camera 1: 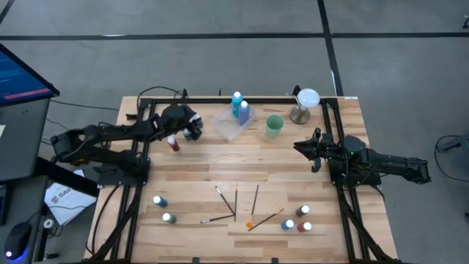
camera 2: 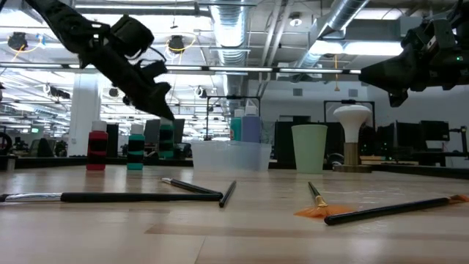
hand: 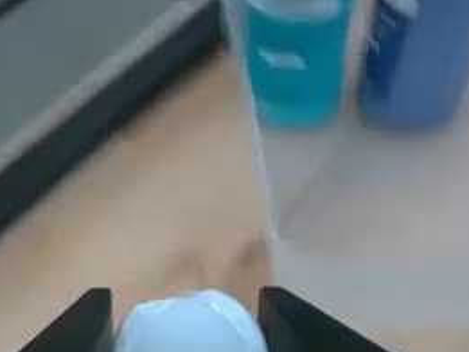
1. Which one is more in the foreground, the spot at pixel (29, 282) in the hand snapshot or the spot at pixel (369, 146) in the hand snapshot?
That's the spot at pixel (29, 282) in the hand snapshot.
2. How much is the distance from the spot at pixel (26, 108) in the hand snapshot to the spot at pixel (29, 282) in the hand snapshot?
Somewhere around 142.2 centimeters.
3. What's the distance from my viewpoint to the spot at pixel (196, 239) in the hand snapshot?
Its depth is about 26.3 centimeters.
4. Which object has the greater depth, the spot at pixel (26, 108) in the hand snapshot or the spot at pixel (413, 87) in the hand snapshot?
The spot at pixel (26, 108) in the hand snapshot is further away.
